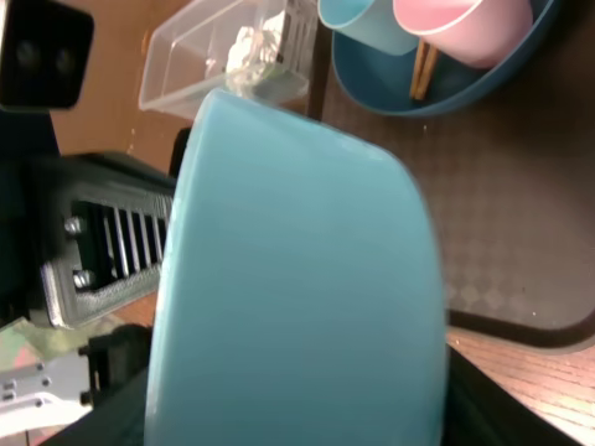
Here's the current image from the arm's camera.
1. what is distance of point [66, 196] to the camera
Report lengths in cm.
About 14.7 cm
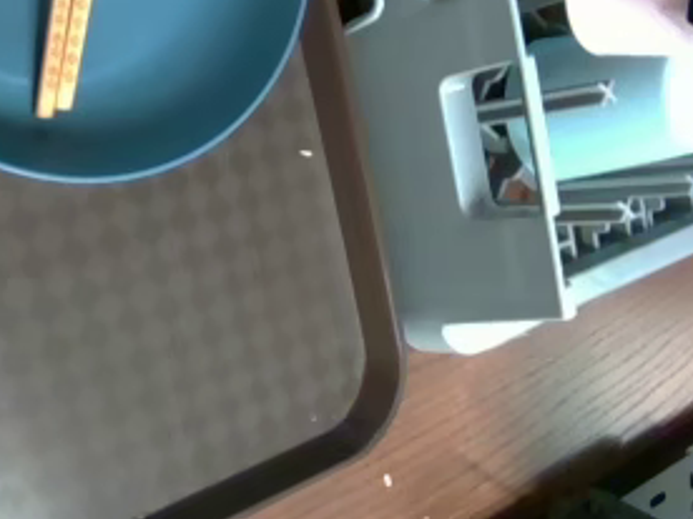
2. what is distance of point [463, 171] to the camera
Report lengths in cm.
About 37.9 cm
